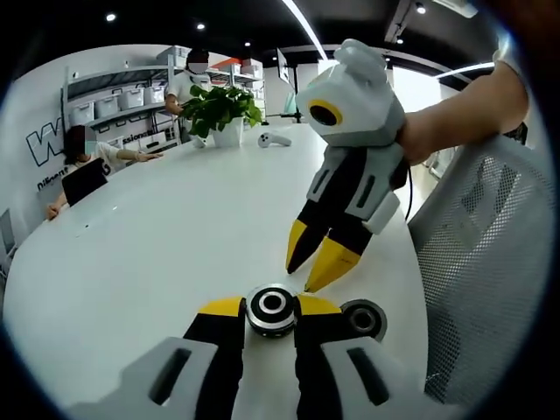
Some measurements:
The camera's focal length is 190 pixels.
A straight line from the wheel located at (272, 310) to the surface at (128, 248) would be 23.0 centimetres long.
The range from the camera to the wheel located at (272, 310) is 11.7 centimetres.
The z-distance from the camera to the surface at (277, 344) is 11.0 centimetres.
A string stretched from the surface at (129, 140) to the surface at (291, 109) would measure 227.2 centimetres.
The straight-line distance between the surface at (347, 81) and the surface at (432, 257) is 20.9 centimetres.
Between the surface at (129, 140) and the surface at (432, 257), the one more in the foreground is the surface at (432, 257).
